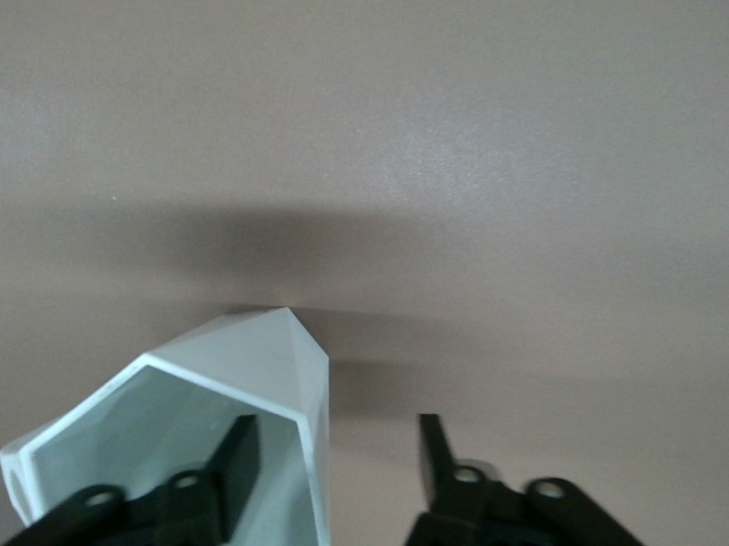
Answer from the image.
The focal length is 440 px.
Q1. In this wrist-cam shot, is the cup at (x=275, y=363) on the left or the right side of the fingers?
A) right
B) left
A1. B) left

